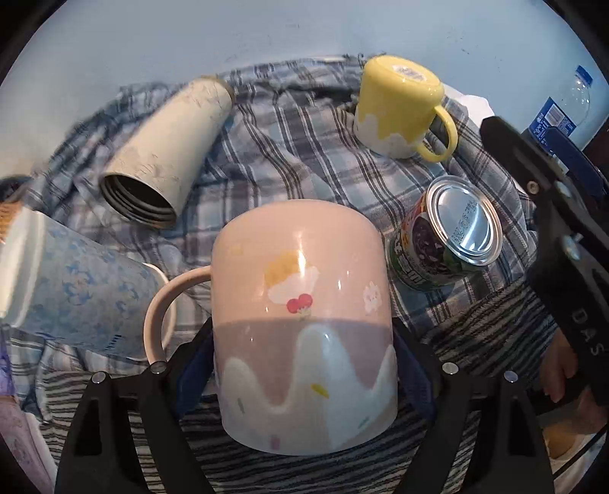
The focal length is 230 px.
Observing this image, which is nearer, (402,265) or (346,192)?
(402,265)

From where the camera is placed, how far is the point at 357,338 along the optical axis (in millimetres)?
74

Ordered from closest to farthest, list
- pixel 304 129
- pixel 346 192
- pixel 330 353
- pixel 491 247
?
pixel 330 353 → pixel 491 247 → pixel 346 192 → pixel 304 129

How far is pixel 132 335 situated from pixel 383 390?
152mm

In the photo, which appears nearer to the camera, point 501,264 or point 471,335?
point 471,335

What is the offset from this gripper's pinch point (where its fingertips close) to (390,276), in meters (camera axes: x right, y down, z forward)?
(0.068, -0.018, 0.045)

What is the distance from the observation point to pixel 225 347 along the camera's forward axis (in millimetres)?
78

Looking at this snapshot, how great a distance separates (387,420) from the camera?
0.072 metres

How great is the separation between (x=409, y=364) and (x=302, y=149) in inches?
8.48

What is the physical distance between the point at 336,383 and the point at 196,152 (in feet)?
0.654

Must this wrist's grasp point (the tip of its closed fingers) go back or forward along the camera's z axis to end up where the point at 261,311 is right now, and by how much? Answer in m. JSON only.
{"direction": "back", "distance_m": 0.056}

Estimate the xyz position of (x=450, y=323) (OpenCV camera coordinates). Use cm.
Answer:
(10.8, 5.1, 14.5)

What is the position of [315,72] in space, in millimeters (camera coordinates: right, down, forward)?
(16, -260, 256)

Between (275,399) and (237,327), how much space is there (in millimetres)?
28

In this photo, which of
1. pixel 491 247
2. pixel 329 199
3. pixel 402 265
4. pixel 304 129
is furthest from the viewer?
pixel 304 129

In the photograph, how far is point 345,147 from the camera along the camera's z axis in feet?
0.737

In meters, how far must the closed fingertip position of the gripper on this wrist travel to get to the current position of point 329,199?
0.099

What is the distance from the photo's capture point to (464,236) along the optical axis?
115 millimetres

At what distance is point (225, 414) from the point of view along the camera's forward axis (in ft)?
0.243

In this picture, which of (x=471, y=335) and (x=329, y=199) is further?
(x=329, y=199)

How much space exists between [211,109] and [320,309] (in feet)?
0.714

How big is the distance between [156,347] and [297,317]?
0.261ft

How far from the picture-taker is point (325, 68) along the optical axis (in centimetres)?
25.7

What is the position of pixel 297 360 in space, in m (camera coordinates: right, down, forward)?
(-0.002, 0.032, 0.068)

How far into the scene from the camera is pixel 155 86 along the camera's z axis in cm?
25.9

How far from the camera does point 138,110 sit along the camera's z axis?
0.255 m

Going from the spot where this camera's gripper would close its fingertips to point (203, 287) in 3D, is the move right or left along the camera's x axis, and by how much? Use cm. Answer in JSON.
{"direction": "left", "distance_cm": 7.8}
